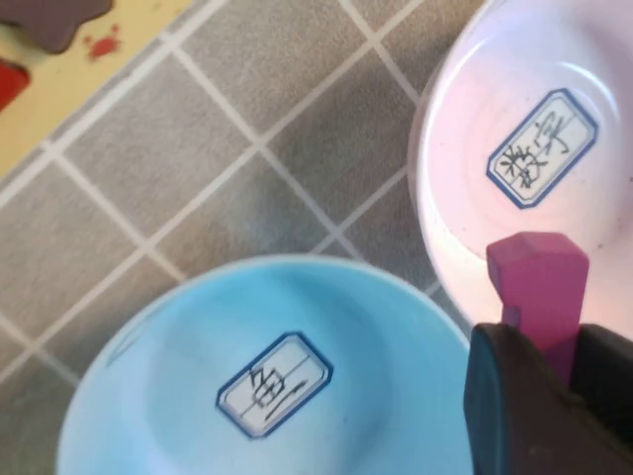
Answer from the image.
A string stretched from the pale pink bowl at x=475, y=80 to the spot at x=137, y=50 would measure 4.0 inches.
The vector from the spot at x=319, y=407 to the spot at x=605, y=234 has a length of 4.4 inches.
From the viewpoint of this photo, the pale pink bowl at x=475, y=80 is 7.4 inches away.
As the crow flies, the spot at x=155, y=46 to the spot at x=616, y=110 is 5.7 inches.
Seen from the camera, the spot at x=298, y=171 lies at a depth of 7.3 inches.
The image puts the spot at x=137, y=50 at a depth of 6.8 inches.
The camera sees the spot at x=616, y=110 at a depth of 7.7 inches.
